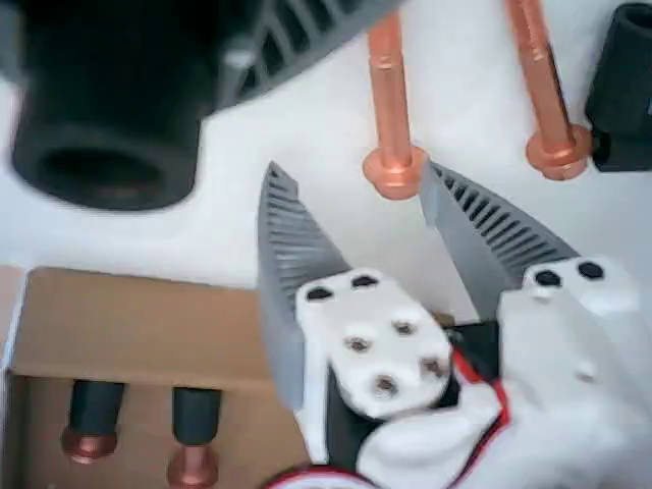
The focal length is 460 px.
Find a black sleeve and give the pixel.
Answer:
[101,101]

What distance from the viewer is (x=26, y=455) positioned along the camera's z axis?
276 mm
